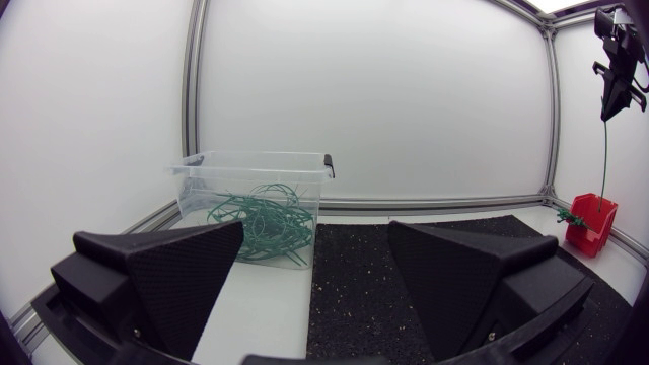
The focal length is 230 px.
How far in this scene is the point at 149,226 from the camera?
387 millimetres

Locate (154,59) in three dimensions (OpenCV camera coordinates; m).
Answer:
(-0.381, -0.253, 0.406)

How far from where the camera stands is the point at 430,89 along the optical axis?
56.8cm

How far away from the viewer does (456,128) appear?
23.08 inches

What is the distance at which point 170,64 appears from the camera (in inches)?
18.79

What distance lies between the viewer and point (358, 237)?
0.452 m

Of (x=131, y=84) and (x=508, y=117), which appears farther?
(x=508, y=117)

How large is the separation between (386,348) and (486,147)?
2.222 feet

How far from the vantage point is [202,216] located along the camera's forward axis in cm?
34.9

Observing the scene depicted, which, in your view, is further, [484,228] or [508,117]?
[508,117]

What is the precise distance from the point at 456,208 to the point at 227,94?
0.749 meters

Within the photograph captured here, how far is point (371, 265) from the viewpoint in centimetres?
35.5

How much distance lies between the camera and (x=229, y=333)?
0.210 meters

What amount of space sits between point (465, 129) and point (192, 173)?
71.0 cm

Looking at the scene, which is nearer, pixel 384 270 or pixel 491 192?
pixel 384 270

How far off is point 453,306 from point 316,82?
0.590m

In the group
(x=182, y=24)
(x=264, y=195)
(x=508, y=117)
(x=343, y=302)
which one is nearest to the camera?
(x=343, y=302)

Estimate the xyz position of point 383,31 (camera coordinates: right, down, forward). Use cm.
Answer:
(19.0, -37.0, 54.0)

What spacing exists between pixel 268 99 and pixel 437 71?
19.23 inches

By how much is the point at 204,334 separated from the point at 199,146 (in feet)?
1.753

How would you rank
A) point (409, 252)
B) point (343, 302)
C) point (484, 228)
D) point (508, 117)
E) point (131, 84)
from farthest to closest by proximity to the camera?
point (508, 117), point (484, 228), point (131, 84), point (343, 302), point (409, 252)

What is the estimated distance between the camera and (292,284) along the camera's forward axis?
0.321 meters

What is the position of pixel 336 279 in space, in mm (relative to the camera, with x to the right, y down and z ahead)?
(32, 174, 320)
